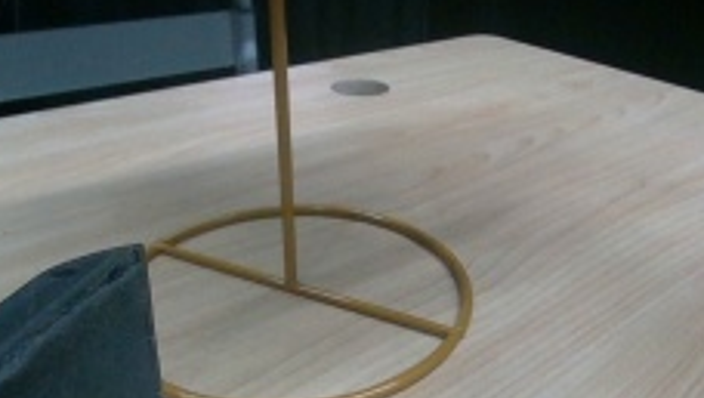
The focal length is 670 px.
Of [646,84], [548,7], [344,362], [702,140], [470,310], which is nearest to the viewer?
[344,362]

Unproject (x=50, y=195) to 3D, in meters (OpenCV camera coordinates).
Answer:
(-0.166, -0.001, 0.387)

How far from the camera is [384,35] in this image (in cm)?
266.7

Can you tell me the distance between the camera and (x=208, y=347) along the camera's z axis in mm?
263

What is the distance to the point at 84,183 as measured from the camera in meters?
0.405

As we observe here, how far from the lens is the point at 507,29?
5.301ft

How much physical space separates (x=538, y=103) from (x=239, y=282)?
0.343 metres

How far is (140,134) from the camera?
1.570 feet

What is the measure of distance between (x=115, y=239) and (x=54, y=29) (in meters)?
1.630

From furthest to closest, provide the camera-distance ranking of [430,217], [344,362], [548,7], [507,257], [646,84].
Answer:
[548,7] > [646,84] > [430,217] > [507,257] > [344,362]

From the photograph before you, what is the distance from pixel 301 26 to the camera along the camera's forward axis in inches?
96.27

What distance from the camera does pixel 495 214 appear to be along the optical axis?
369 millimetres

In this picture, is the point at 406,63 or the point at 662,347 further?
the point at 406,63

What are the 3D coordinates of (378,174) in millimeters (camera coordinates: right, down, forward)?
(17, -15, 417)

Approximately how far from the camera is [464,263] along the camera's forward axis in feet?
1.059

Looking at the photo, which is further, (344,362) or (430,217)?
(430,217)

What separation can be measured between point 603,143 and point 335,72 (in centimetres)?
25.7

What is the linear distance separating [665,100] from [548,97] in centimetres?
10.5

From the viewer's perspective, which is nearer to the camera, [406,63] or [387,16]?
[406,63]

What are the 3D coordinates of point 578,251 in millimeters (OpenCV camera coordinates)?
(116, 27, 333)

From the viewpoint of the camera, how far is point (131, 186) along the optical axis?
399 mm

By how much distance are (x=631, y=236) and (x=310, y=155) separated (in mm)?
206

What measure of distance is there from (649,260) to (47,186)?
0.334m
